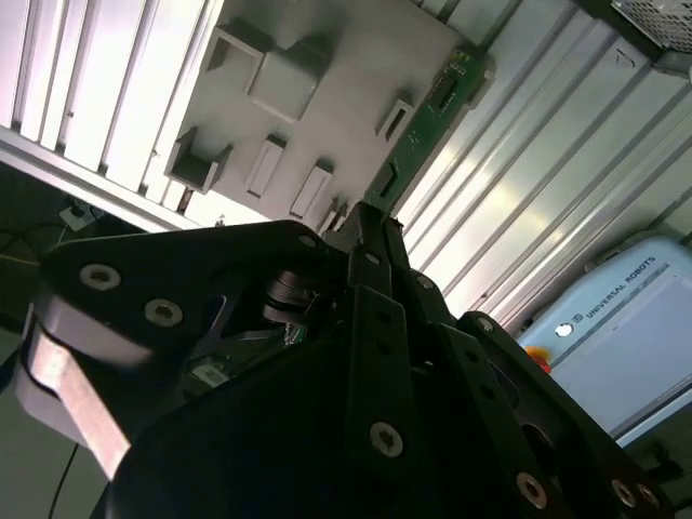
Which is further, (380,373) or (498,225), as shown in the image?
(498,225)

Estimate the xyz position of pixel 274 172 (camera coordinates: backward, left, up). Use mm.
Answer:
(-385, 63, 76)

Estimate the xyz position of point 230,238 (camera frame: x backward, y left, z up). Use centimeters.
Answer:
(-9.9, 2.6, 0.4)

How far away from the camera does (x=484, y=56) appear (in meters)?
0.333

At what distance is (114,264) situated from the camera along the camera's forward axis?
7.6 centimetres

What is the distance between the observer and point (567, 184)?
39.1 centimetres

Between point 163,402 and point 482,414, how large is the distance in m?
0.055

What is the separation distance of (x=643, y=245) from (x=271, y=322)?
39.8 centimetres

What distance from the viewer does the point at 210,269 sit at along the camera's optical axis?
0.087 meters

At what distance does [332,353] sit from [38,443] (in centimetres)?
175.4

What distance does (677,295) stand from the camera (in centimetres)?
41.6

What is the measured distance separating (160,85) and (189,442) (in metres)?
0.373

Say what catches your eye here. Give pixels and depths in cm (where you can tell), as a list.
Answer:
- tray (324, 65)
- ram (416, 134): 16.4 cm
- teach pendant (616, 335): 44.0 cm

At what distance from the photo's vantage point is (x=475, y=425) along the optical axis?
0.075m

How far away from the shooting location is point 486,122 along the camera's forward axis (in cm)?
36.5

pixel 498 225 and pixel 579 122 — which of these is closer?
pixel 579 122

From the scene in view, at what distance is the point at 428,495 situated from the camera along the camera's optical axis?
65 millimetres

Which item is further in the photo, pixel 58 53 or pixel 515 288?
pixel 515 288
